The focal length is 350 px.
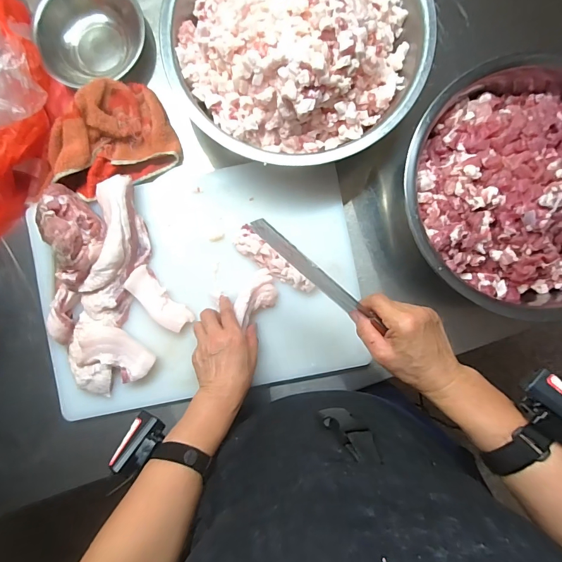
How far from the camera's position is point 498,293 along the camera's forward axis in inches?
20.58

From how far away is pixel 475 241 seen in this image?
0.492m

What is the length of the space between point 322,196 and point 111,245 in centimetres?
31.8

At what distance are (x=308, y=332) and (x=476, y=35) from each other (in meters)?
0.651

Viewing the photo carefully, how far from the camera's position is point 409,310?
388mm

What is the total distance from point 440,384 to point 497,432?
0.061 metres

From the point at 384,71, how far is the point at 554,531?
0.526m

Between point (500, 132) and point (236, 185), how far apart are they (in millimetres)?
356

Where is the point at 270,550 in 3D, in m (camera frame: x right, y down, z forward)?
(-0.007, 0.149, 0.202)

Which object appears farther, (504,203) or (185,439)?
(504,203)

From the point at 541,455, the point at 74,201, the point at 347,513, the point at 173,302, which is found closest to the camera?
the point at 347,513

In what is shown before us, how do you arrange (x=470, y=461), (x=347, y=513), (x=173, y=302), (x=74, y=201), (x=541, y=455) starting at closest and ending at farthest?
(x=347, y=513)
(x=541, y=455)
(x=470, y=461)
(x=74, y=201)
(x=173, y=302)

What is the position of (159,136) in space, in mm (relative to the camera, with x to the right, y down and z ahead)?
(-186, -221, 517)

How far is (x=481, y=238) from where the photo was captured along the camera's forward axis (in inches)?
19.41

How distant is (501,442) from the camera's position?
1.158ft

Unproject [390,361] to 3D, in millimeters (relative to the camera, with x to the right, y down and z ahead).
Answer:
(114, 84, 387)

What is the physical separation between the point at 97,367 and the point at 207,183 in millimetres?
323

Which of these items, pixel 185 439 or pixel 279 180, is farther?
pixel 279 180

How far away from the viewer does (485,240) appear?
1.620 ft

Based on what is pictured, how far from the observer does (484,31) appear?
2.196 feet

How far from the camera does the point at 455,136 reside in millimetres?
483

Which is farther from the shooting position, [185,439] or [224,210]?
[224,210]

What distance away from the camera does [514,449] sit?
0.350 m
